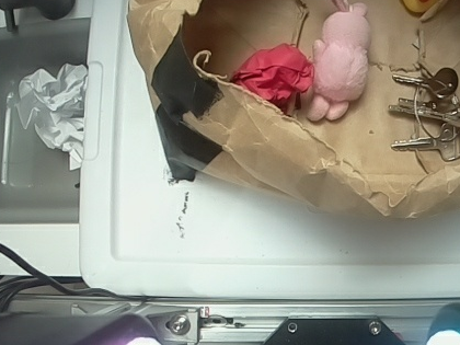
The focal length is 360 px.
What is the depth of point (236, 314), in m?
0.28
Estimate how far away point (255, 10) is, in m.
0.29
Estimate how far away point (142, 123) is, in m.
0.29
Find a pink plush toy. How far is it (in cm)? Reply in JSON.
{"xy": [341, 50], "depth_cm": 25.1}
